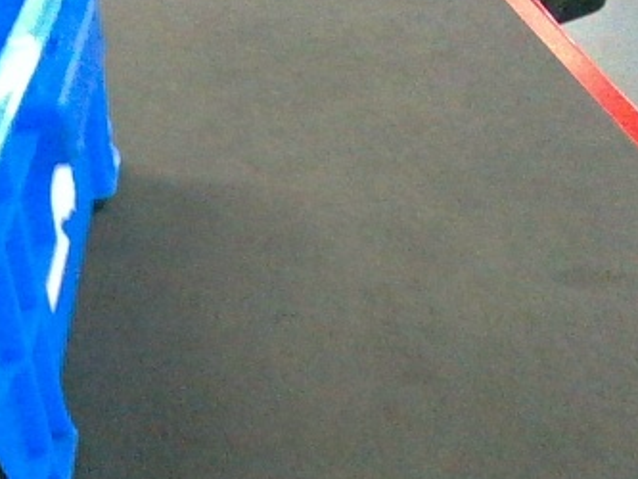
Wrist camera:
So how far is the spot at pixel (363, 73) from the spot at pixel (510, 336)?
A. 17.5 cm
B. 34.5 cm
B
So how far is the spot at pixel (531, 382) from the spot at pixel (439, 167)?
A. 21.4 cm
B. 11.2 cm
A
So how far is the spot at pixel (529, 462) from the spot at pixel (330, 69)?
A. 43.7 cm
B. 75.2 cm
A
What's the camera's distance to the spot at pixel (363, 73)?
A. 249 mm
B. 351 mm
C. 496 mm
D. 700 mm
D
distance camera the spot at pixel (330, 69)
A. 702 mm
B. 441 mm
A
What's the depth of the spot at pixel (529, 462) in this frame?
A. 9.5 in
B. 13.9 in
B
